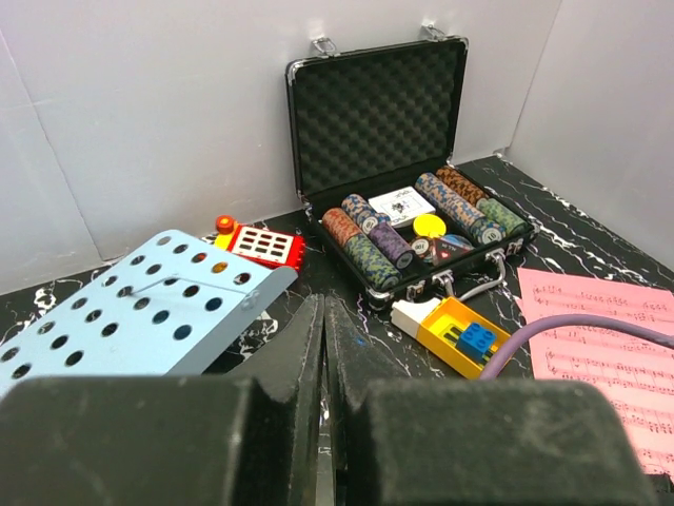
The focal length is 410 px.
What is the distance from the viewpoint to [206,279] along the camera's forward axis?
0.462 m

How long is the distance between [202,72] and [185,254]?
225 millimetres

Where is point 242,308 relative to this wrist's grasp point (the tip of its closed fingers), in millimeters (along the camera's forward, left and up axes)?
(261, 84, -33)

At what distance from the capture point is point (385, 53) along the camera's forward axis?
58.0cm

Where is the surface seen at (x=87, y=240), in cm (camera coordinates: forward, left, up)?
(56.6, 33.4, 2.2)

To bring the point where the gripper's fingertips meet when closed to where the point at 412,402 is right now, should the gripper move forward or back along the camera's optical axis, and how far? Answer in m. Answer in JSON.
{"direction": "back", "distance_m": 0.111}

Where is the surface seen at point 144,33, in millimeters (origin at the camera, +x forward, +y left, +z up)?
(451, 204, 247)

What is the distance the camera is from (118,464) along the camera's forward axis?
1.16 inches

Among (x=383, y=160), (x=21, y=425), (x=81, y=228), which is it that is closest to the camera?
(x=21, y=425)

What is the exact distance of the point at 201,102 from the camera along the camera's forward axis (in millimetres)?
525

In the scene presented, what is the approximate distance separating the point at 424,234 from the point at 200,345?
0.370 metres

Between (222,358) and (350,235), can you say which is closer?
(222,358)

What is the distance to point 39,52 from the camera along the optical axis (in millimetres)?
420

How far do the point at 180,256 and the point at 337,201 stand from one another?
10.25 inches

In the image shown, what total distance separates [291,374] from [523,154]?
0.882 meters

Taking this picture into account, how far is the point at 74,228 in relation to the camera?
1.797ft

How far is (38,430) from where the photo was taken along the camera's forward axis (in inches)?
1.21

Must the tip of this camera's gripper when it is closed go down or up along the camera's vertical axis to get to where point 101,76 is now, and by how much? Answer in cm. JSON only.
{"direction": "up", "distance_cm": 22.0}

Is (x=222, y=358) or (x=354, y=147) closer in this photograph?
(x=222, y=358)

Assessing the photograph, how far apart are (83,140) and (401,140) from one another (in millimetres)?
462

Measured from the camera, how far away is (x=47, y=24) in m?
0.410

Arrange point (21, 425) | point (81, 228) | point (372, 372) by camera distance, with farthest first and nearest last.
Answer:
1. point (81, 228)
2. point (372, 372)
3. point (21, 425)

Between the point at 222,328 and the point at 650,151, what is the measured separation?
2.187ft

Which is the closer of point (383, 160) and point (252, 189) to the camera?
point (252, 189)

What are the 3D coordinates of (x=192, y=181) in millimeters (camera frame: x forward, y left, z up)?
(585, 195, 106)

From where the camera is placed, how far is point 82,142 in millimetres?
490

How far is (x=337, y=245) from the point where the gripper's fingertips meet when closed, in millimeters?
445
